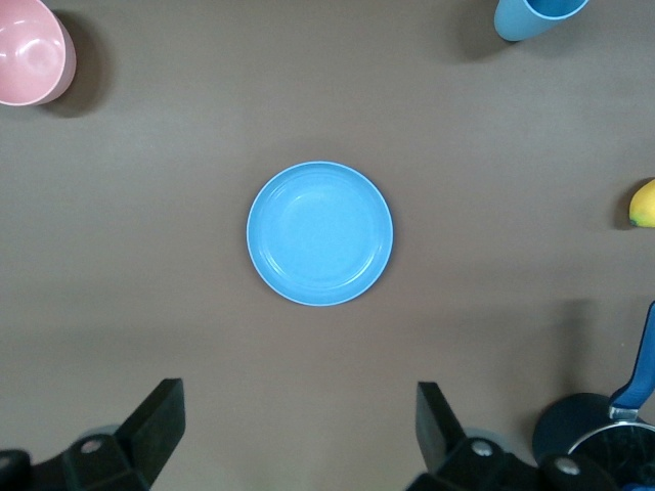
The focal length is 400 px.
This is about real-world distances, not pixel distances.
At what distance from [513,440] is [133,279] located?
0.63m

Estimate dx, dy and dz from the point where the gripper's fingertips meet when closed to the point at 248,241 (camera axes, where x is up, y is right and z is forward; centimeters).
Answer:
(6.7, -10.2, 38.3)

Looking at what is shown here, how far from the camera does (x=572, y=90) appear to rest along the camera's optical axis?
1.722 ft

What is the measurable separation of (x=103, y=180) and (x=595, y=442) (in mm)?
764

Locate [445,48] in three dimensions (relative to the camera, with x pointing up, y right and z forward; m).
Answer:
(0.262, 0.153, 0.519)

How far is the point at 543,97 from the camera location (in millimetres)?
527

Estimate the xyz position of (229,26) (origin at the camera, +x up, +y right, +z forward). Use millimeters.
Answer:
(292, -133, 519)

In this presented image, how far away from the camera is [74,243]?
571mm

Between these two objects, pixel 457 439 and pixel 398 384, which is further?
pixel 398 384

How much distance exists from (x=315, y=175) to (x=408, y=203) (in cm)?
13.5

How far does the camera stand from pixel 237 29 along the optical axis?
520mm

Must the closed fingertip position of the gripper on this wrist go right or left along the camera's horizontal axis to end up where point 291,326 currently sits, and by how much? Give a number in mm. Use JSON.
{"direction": "left", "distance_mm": 47}

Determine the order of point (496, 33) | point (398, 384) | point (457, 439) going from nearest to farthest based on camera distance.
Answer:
point (457, 439)
point (496, 33)
point (398, 384)

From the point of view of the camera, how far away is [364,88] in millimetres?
529

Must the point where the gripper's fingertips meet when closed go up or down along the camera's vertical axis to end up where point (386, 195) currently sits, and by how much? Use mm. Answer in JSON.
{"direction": "up", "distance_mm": 131}

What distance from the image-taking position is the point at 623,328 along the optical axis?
0.58 meters

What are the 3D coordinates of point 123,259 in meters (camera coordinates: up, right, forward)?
(-0.018, -0.301, 0.573)

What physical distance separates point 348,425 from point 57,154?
0.58 metres

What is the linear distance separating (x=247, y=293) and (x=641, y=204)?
1.807 ft

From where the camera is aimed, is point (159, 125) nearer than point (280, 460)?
Yes

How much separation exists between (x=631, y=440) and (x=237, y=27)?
2.484ft

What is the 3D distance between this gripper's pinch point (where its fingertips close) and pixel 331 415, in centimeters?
48.8

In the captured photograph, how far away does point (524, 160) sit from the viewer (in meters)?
0.54

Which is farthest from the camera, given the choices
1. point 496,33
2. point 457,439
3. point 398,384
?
point 398,384

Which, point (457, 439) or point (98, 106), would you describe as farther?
point (98, 106)

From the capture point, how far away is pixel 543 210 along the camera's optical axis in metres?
0.55

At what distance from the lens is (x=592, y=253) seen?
1.839 ft
